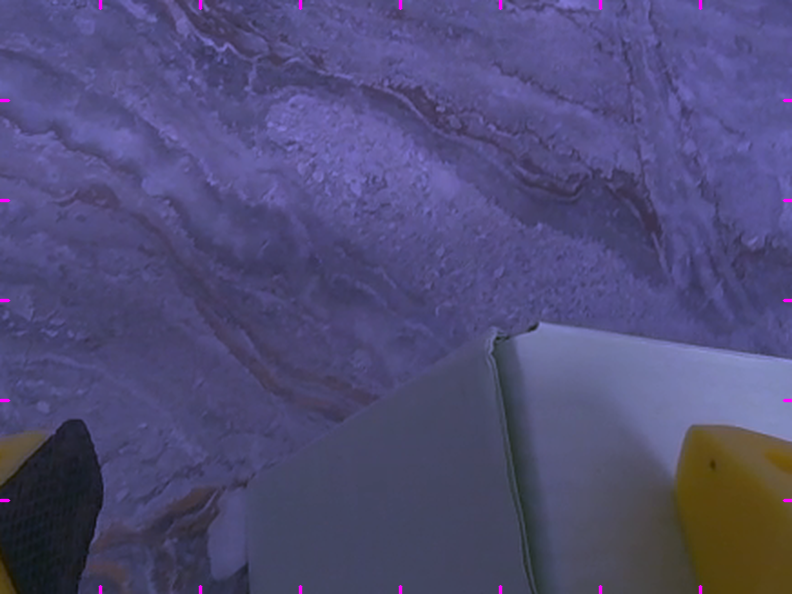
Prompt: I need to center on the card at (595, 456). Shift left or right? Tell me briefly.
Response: Right for the card at (595, 456).

